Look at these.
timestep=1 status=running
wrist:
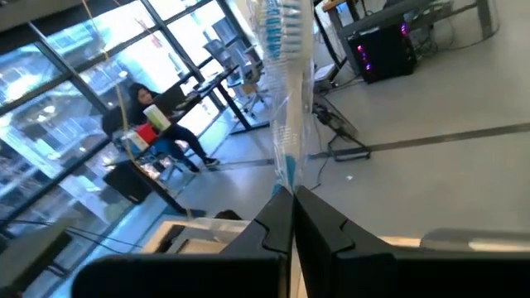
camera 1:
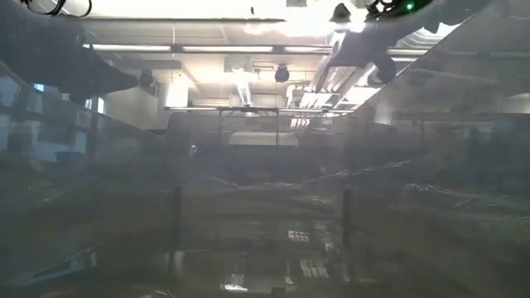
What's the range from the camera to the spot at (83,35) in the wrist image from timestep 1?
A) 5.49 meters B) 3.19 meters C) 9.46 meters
B)
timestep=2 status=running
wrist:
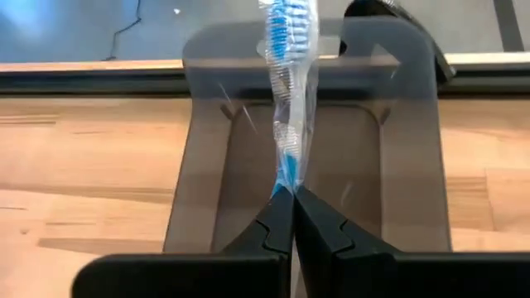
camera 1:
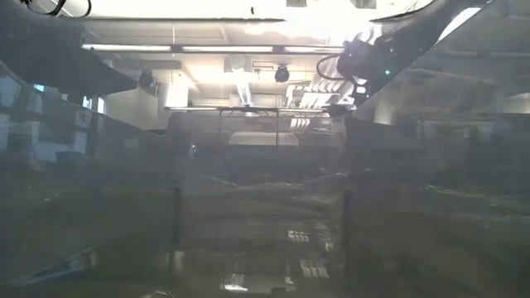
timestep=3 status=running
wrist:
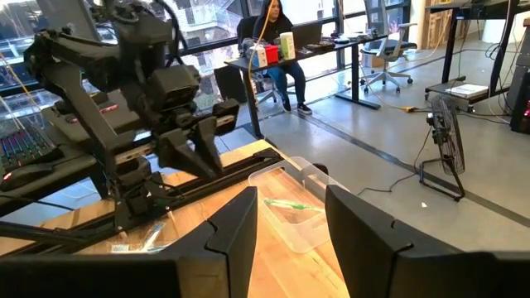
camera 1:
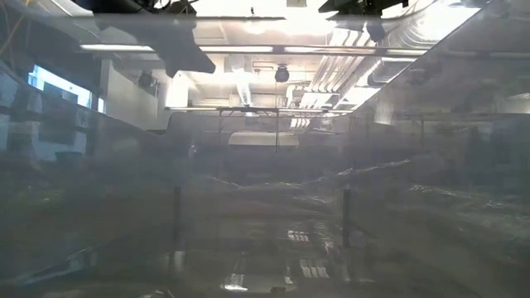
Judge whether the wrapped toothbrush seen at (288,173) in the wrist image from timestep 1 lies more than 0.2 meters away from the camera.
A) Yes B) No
B)
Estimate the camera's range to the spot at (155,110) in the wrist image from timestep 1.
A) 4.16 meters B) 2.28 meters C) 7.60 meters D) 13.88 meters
B)
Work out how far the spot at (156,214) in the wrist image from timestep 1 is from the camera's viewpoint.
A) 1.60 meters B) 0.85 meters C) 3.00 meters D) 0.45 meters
C)
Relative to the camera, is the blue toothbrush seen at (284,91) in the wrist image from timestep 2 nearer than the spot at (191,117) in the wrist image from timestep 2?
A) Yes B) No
A)
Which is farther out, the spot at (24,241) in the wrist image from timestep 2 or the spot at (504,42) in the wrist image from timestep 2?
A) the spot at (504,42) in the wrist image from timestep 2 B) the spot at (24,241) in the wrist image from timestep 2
A)
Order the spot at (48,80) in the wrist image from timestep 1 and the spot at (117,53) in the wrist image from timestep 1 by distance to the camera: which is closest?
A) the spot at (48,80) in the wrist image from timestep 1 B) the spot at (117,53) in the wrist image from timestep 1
A)
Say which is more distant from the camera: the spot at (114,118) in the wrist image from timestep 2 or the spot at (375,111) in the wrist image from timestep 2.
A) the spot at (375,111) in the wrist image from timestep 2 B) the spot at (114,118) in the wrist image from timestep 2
B)
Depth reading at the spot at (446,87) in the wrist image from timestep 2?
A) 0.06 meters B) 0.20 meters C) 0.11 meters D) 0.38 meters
B)
